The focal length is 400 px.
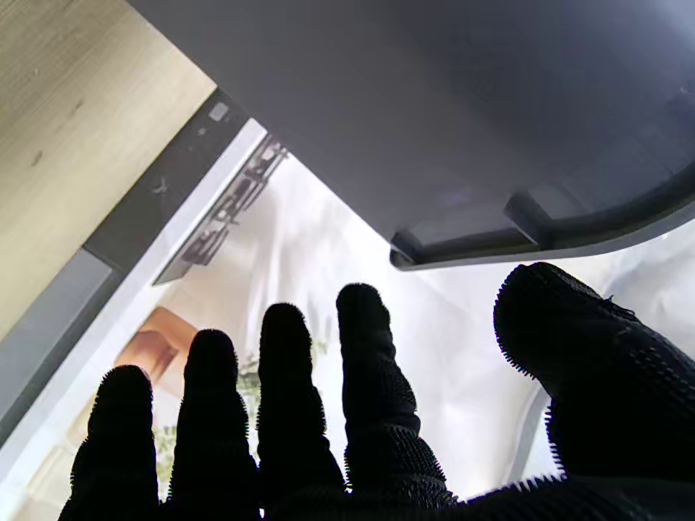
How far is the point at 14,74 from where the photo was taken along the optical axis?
0.697ft

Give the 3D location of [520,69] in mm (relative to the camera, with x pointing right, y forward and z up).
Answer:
(44, 105, 49)

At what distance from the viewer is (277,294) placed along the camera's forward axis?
54.1cm

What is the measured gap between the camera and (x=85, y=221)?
17.77 inches

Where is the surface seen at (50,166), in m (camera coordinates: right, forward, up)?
(-0.246, 0.308, 0.078)

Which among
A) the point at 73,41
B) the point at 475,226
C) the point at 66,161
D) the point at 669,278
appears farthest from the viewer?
the point at 669,278

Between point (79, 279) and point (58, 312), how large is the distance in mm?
48

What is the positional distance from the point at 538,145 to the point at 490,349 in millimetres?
527

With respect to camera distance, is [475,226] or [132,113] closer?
[475,226]

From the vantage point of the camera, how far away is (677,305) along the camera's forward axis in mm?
736

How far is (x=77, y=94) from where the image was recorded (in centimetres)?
27.8

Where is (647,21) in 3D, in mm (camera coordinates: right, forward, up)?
(64, 89, 51)

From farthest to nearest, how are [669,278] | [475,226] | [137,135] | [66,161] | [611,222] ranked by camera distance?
[669,278]
[137,135]
[66,161]
[475,226]
[611,222]

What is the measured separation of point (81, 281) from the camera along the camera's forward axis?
486 millimetres

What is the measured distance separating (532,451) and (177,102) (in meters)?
0.70

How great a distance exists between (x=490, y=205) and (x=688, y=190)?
5.7 centimetres

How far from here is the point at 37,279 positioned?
1.432 feet

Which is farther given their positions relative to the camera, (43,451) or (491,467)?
(491,467)

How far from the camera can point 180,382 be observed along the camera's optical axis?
1.620 ft

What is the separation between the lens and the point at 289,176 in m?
0.58

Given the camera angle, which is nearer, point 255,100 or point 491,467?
point 255,100

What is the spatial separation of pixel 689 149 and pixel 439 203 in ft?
0.26

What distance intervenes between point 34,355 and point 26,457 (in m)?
0.12
